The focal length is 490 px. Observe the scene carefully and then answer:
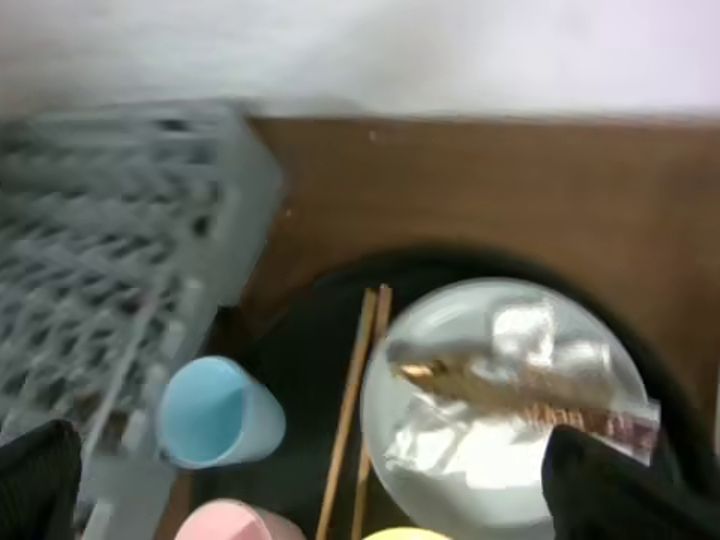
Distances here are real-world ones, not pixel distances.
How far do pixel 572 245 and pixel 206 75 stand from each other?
16.46 inches

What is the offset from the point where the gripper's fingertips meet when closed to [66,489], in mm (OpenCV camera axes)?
(-44, 6, -9)

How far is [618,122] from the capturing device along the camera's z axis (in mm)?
437

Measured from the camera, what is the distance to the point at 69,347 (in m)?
0.498

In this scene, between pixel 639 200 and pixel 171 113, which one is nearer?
pixel 639 200

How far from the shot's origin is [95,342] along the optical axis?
1.607 ft

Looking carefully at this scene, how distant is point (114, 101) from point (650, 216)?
63.8cm

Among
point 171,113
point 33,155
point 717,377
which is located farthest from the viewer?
point 33,155

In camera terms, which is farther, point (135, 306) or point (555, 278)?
point (135, 306)

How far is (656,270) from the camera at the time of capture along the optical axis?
1.237 feet

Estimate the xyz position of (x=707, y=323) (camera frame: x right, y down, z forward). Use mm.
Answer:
(233, 36, 353)

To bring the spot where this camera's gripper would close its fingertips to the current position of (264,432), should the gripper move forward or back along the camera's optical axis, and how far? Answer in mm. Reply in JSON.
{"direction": "forward", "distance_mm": 267}

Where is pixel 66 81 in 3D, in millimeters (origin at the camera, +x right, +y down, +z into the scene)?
(-400, -258, 622)

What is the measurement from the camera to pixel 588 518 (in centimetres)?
8.5

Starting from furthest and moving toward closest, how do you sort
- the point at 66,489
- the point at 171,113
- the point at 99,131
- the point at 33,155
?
the point at 33,155 > the point at 99,131 > the point at 171,113 > the point at 66,489

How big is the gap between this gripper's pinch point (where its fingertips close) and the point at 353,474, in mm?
302

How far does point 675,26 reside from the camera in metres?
0.354

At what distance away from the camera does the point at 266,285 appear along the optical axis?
1.556 ft

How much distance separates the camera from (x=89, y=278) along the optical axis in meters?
0.524

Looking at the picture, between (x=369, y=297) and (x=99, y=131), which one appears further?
(x=99, y=131)

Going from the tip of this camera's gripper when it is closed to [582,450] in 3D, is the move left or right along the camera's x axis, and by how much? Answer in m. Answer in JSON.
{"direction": "right", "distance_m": 0.047}

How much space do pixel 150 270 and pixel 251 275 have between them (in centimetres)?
10.8

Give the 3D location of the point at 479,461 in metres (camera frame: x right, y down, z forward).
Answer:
(0.082, 0.134, 0.351)

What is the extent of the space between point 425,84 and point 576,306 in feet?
0.806

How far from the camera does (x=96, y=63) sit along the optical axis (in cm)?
56.9

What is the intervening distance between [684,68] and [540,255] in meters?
0.169

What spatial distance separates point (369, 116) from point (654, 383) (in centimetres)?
35.7
